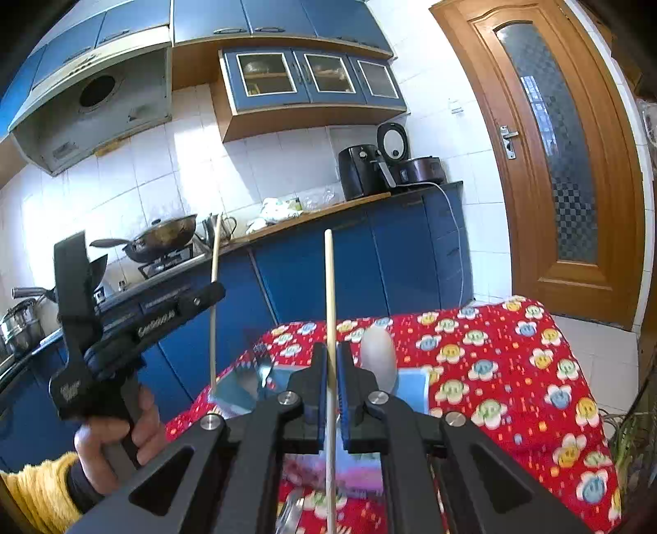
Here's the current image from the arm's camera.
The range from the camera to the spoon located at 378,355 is 17.6 centimeters.
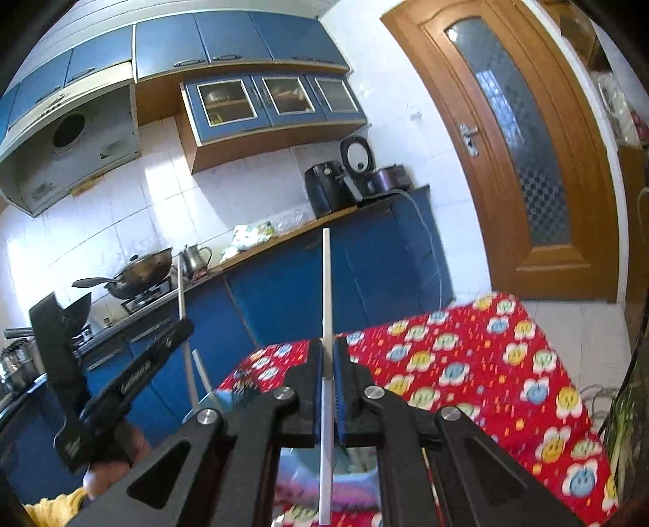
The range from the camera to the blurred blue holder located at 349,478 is 13.2 centimeters.
